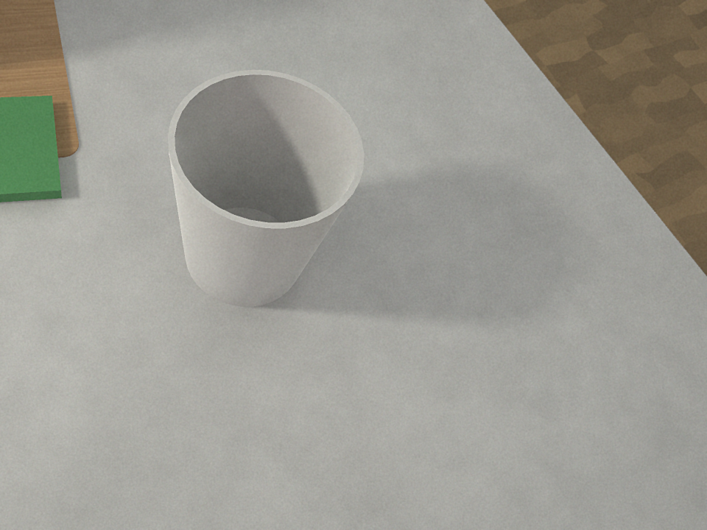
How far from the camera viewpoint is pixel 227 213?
41.0 cm

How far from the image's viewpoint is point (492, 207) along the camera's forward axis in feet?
1.863

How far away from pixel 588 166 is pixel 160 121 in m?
0.264

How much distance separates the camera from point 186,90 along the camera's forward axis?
564 mm

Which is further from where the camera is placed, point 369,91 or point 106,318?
point 369,91

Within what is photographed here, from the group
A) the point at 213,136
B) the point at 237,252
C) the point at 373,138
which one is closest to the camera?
the point at 237,252

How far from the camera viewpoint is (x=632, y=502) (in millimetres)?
490

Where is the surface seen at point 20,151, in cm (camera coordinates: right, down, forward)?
(-17.7, -6.0, 50.9)

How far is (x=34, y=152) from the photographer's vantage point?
510mm

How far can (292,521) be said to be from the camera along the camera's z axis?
448mm

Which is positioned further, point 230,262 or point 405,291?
point 405,291

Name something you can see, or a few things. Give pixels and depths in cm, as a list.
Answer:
- cup (261, 175): 50.7 cm

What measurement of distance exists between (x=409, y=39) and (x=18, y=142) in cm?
25.6

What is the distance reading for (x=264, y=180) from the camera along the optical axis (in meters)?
0.509

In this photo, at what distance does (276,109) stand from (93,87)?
140 mm

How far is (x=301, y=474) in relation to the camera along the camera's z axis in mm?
461

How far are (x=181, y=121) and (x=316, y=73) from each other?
17.5cm

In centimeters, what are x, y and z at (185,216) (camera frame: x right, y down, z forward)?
(-7.7, -2.3, 44.1)
